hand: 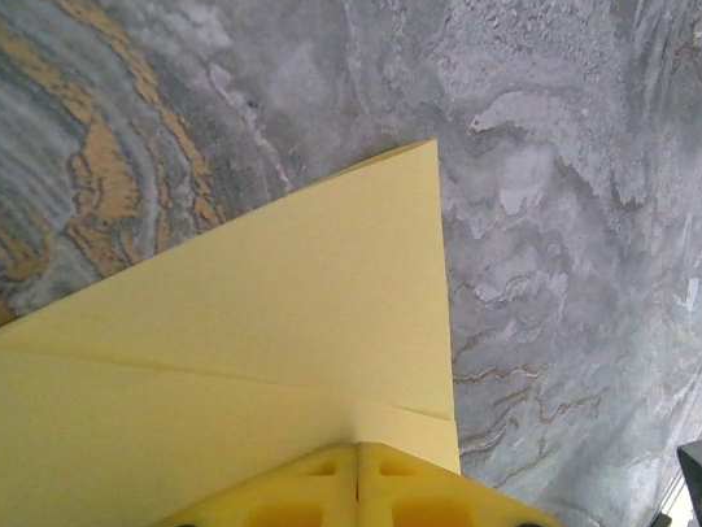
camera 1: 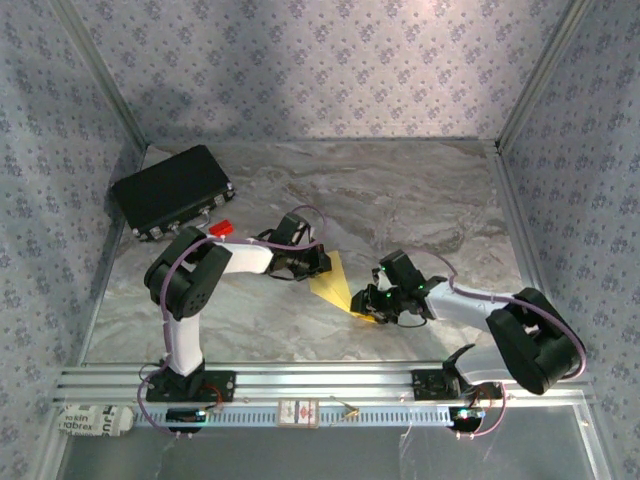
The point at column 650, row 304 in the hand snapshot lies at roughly 9.0 in from the camera.
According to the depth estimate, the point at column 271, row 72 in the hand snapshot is 2.5 in from the camera.
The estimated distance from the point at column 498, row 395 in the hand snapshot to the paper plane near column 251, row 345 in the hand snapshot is 3.4 in.
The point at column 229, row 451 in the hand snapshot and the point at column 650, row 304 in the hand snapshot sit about 8.6 in from each other.
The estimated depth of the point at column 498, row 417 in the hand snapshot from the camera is 5.4 in.
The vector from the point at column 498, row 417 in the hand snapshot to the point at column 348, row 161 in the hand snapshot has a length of 3.6 in.
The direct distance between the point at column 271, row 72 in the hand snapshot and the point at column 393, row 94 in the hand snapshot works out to 0.9 in.
